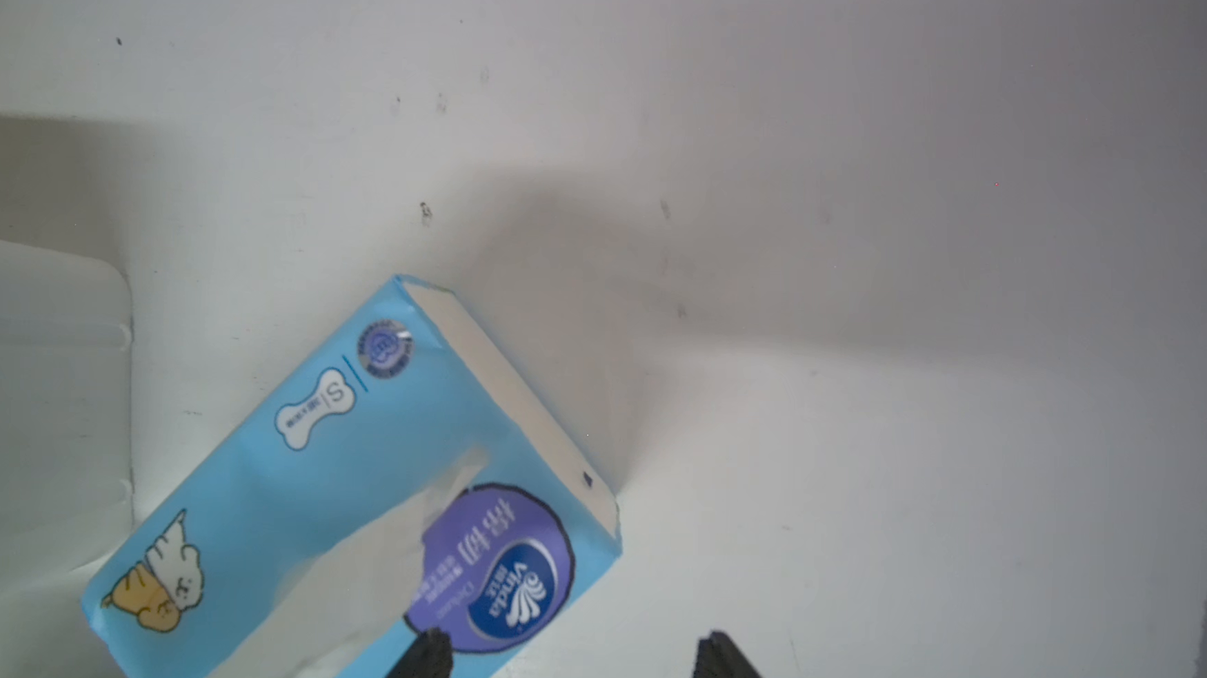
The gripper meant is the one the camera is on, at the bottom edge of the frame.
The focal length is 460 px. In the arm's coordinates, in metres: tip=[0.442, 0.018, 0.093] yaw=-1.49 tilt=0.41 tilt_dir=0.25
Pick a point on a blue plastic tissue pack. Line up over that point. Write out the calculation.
Blue plastic tissue pack: at (406, 391)
Spot straight below the gripper: (574, 584)
Offset right in the image ≈ -0.043 m
Offset up in the image ≈ 0.049 m
Image right, in the arm's axes = (cos(yaw), sin(yaw)) = (cos(-1.49), sin(-1.49)) = (0.081, -0.997)
Image up, in the arm's axes = (-sin(yaw), cos(yaw)) = (0.997, 0.081)
Move = offset right · image right + offset up · image up = -0.043 · (0.081, -0.997) + 0.049 · (0.997, 0.081) = (0.045, 0.047) m
Target = tip + move = (0.442, 0.018) + (0.045, 0.047) = (0.487, 0.065) m
Length of the move = √(0.045² + 0.047²) = 0.065 m
Lined up before moving (within 0.02 m)? 0.065 ≥ 0.02, so no
